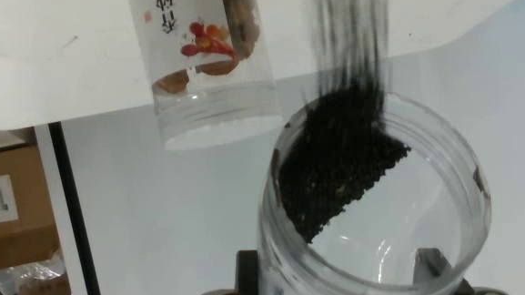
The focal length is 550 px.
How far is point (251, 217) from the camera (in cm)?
100.2
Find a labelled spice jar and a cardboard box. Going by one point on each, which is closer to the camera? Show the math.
Labelled spice jar: at (203, 46), depth: about 25.6 cm
Cardboard box: at (9, 218), depth: about 119.3 cm
Compare the depths: 25.6 < 119.3
Closer to the camera: labelled spice jar
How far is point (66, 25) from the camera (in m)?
0.404
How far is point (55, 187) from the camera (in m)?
1.020
